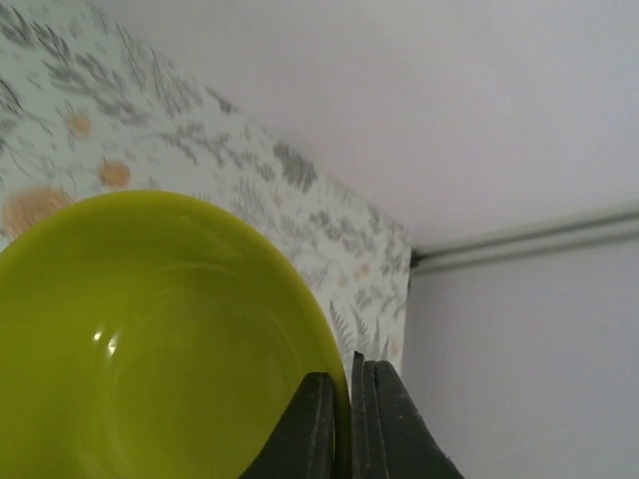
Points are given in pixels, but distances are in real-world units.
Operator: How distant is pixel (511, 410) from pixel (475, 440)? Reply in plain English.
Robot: A straight line from pixel (475, 440) to pixel (511, 410) would be 5.1 centimeters long.
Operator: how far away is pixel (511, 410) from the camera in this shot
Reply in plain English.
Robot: Looking through the camera, pixel (511, 410) is about 43.3 centimeters away.
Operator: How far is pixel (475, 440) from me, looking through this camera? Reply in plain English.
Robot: From the look of it, pixel (475, 440) is 44.6 centimeters from the camera.
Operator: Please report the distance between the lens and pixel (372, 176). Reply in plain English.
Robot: The picture puts pixel (372, 176) at a depth of 44.5 centimeters.
